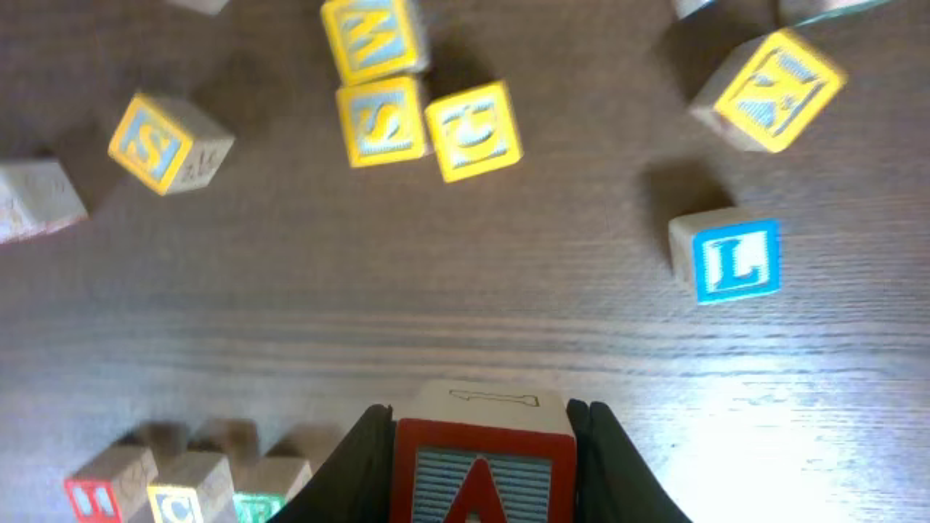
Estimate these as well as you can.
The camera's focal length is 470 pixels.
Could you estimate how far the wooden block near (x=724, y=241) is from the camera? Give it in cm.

17.9 cm

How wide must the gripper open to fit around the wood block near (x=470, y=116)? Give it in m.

0.031 m

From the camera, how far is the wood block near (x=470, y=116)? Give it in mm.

178 mm

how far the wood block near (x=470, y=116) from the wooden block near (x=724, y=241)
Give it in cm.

10.8 cm

